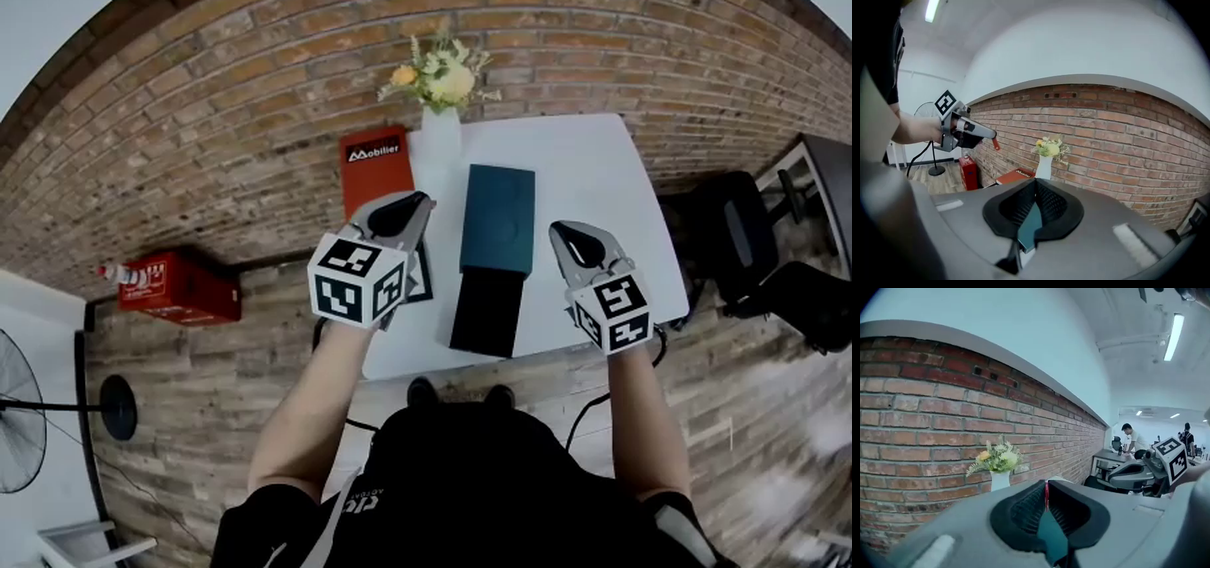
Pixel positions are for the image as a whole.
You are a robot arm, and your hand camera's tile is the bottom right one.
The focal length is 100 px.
The depth at the point at (1063, 431) is 83 cm.
The depth at the point at (1061, 424) is 80 cm.
The camera sees the point at (998, 402) at a depth of 44 cm.
The point at (983, 366) is at a depth of 38 cm.
Seen from the camera, the point at (1068, 377) lies at a depth of 58 cm.
Along the camera's viewing axis, the point at (1054, 436) is 74 cm out.
The distance between the lens and the point at (993, 475) is 32 cm.
